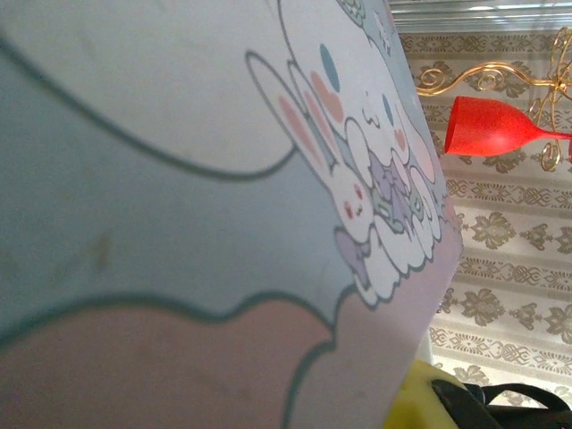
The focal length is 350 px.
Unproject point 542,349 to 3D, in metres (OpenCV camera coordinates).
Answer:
(0.441, 0.232, 0.598)

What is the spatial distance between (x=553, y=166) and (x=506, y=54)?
8.98 inches

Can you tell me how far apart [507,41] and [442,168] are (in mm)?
264

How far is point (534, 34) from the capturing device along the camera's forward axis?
63.6cm

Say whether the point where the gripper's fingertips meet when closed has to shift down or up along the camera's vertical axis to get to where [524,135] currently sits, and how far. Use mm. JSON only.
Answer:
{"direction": "up", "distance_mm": 141}

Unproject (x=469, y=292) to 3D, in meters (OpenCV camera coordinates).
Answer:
(0.332, 0.143, 0.636)

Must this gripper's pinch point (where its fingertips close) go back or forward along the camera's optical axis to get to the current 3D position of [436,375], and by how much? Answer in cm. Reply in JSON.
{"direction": "back", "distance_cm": 2.9}

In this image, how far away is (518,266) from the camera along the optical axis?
0.616m

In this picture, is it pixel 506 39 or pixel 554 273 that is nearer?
pixel 554 273

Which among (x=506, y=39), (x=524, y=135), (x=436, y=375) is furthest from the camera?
(x=506, y=39)

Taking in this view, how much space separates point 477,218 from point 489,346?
23.1 centimetres

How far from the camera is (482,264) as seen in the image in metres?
0.633

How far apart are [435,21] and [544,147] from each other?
1.030 ft

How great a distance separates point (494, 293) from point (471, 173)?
0.223 m

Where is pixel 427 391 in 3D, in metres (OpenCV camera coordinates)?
(0.024, 0.030, 0.060)

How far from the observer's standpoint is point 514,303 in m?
0.614

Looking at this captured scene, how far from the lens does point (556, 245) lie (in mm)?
602

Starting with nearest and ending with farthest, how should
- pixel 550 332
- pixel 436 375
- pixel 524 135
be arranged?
pixel 436 375, pixel 524 135, pixel 550 332

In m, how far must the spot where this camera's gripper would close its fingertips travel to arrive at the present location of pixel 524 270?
0.669

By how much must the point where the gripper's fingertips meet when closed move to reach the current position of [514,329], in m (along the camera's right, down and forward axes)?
(0.398, 0.169, 0.518)

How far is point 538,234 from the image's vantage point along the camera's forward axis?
61.1 centimetres

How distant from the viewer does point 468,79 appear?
0.660 metres

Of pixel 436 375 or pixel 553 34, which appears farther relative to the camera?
pixel 553 34

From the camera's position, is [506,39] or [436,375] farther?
[506,39]

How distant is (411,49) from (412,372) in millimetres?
762

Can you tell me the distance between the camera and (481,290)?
2.070ft

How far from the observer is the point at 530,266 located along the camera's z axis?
61.1cm
